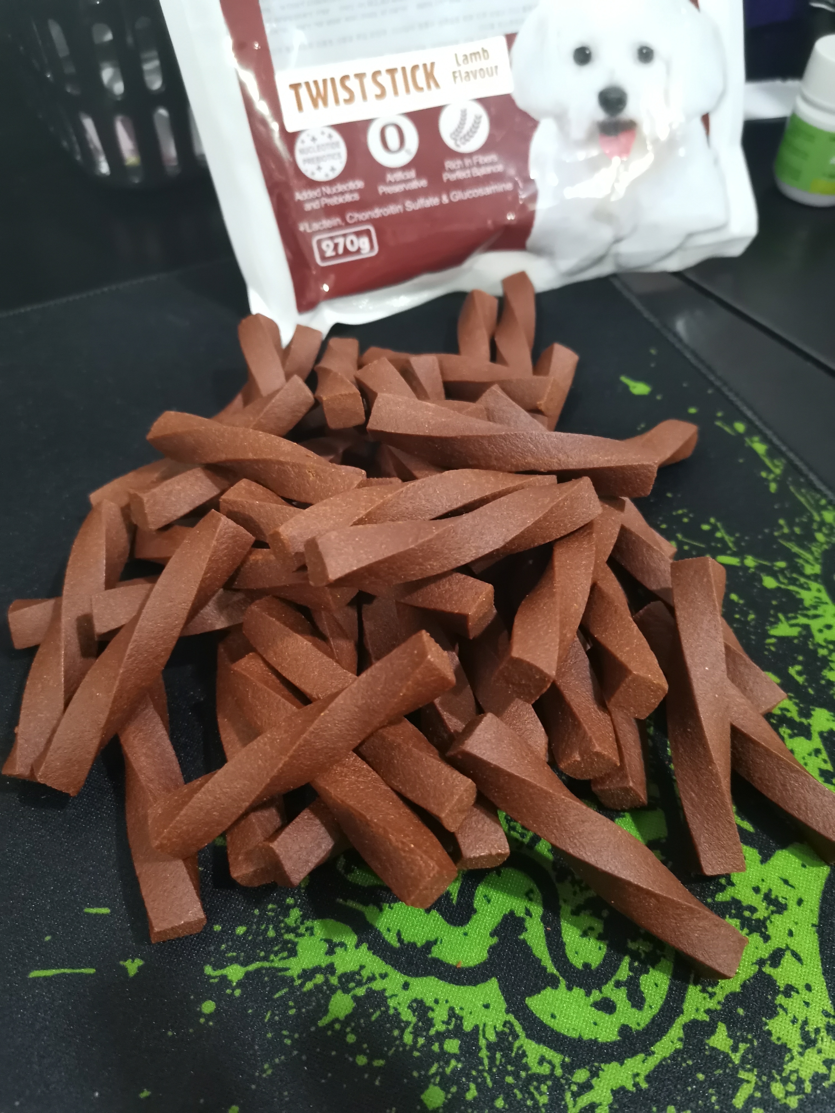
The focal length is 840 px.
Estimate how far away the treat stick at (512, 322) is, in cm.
26.9
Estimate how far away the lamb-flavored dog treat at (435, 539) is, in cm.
19.1
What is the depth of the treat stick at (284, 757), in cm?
16.9
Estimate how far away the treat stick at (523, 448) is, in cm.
23.0
